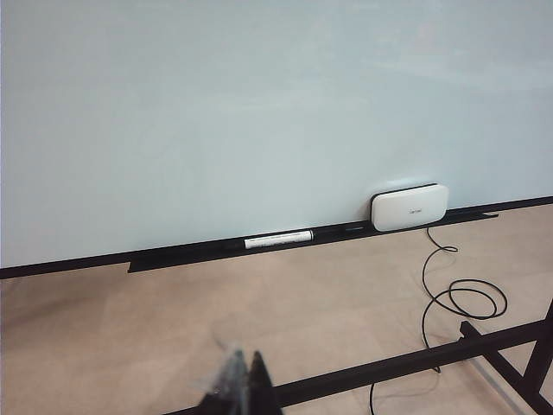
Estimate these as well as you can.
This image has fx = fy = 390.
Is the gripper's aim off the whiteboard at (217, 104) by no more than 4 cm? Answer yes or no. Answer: no
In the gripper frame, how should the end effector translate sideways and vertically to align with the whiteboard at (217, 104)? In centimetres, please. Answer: left: 8.0 cm / down: 4.6 cm
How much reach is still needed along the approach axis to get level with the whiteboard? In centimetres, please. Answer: 43.6 cm
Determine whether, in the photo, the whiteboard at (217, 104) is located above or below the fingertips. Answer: above
